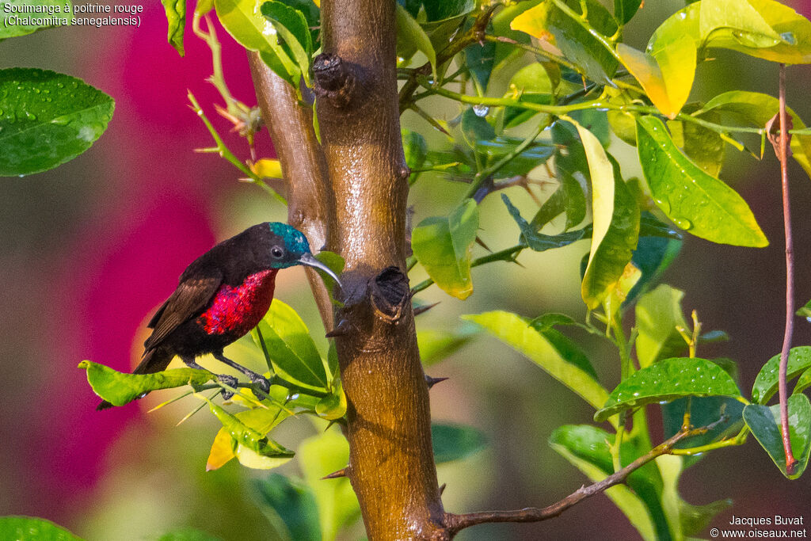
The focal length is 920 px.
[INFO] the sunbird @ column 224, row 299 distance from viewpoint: 40.2 centimeters
